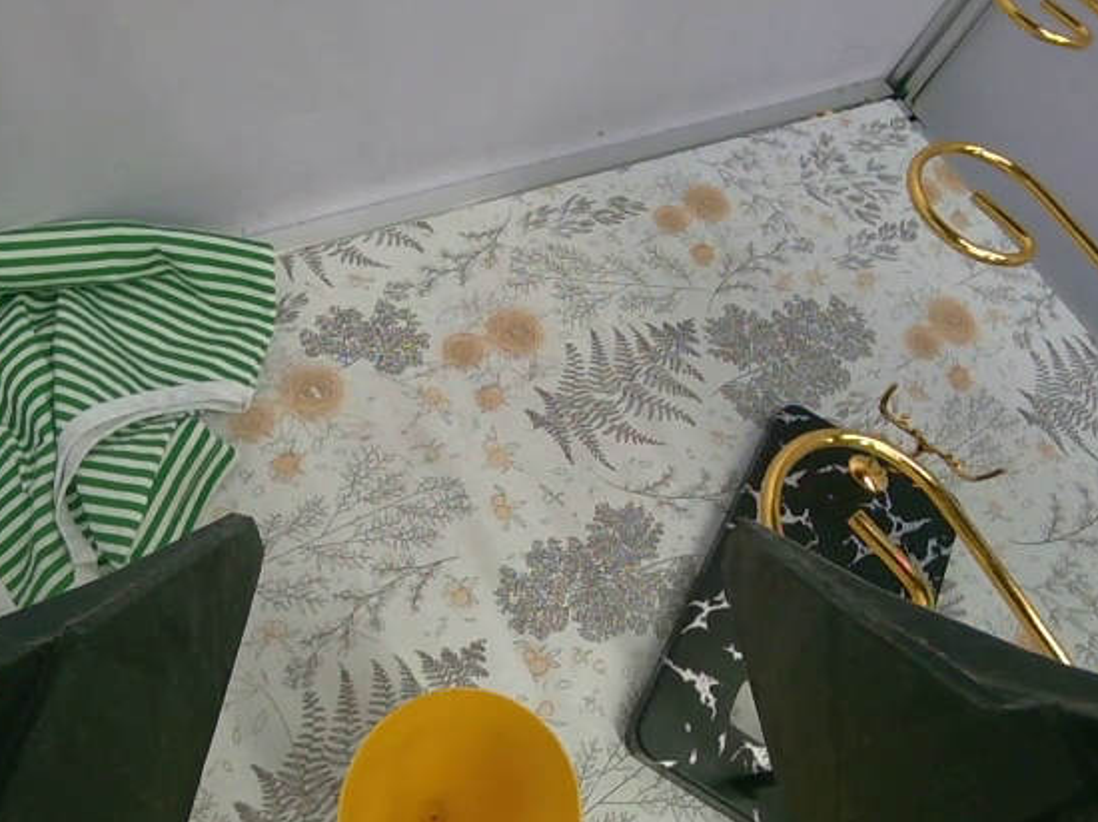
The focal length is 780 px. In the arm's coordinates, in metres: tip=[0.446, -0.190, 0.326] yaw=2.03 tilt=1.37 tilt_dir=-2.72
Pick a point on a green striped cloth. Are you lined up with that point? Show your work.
Green striped cloth: at (38, 364)
Going straight down, the gripper lands at: (385, 740)
Error right in the picture ≈ -0.217 m
Error up in the picture ≈ 0.199 m
Picture right, in the arm's axes = (cos(yaw), sin(yaw)) = (cos(2.03), sin(2.03)) = (-0.443, 0.896)
Picture up, in the arm's axes = (-sin(yaw), cos(yaw)) = (-0.896, -0.443)
Move = error right × picture right + error up × picture up = -0.217 × (-0.443, 0.896) + 0.199 × (-0.896, -0.443) = (-0.082, -0.283) m
Target = tip + move = (0.446, -0.190) + (-0.082, -0.283) = (0.364, -0.473) m
Length of the move = √((-0.082)² + (-0.283)²) = 0.295 m
Lined up (within 0.02 m)? 0.295 ≥ 0.02, so no
